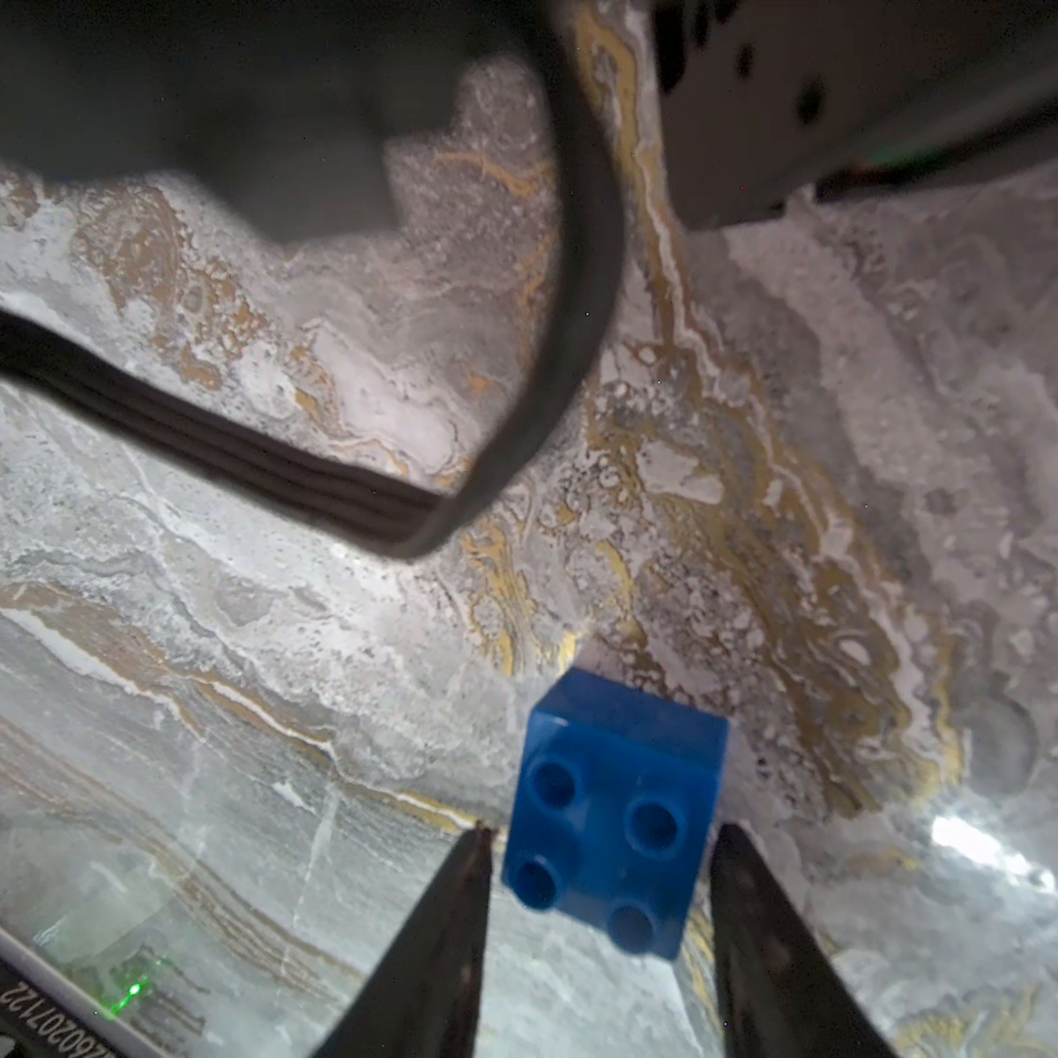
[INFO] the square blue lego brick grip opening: 3 centimeters
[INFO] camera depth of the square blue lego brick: 9 centimeters
